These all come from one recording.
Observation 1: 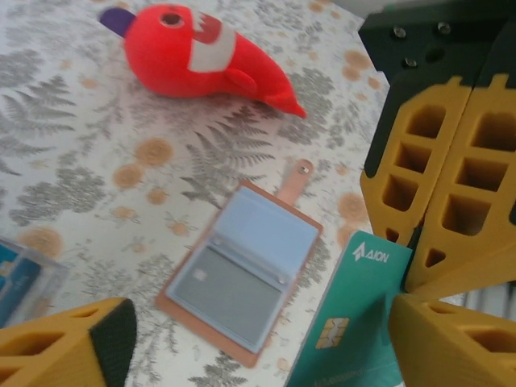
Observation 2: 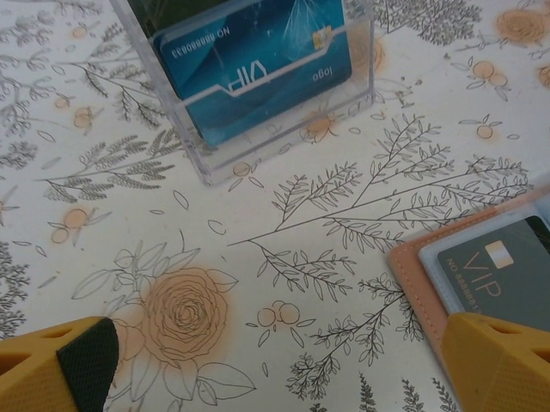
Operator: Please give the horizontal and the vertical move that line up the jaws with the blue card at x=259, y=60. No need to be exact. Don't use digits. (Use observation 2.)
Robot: Left: one centimetre, up: seven centimetres.
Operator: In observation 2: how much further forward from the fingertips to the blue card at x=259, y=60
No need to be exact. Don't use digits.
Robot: Ten centimetres.
